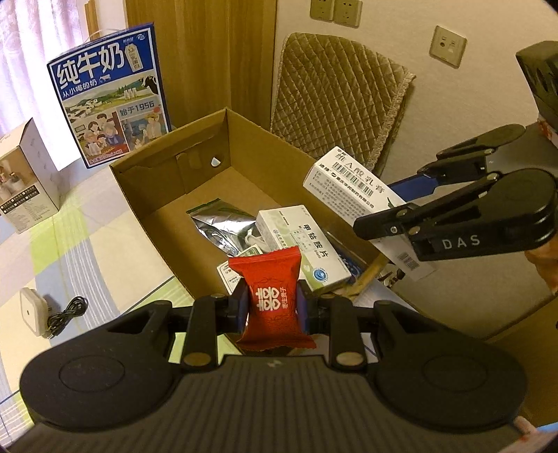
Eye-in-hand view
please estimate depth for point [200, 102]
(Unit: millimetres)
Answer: 709
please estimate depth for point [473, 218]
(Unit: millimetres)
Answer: 97
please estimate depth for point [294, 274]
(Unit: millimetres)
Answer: 151
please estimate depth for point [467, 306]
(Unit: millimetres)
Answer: 770
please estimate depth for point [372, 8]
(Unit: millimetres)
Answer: 470
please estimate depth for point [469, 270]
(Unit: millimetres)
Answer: 701
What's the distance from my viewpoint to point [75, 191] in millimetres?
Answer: 437
